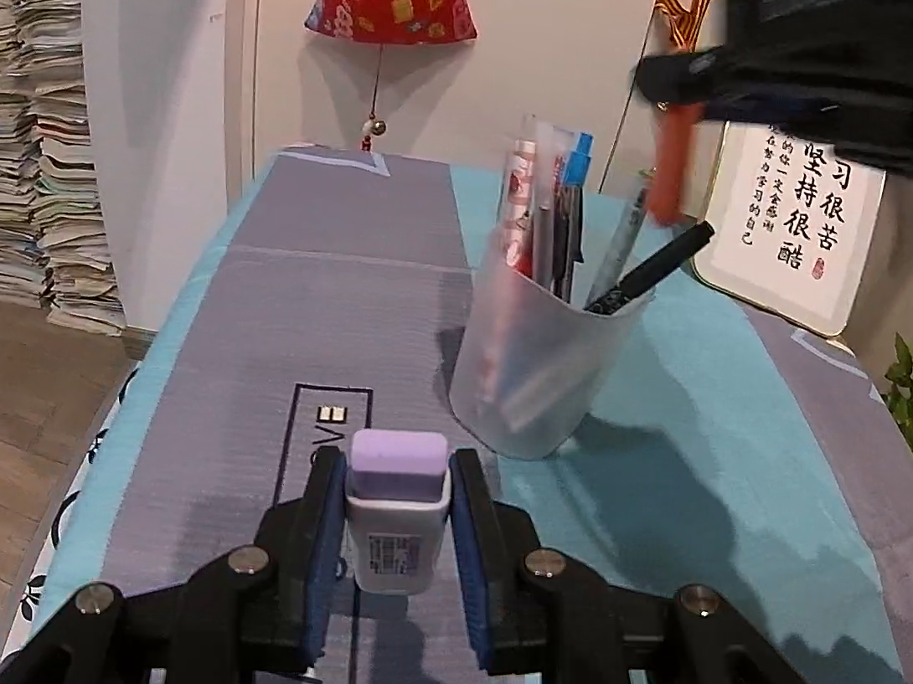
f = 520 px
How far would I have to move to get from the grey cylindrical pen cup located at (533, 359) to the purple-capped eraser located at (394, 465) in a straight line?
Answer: 10.9 cm
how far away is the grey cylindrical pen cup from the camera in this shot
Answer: 20.3 cm
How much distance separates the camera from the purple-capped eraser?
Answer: 11.1 cm
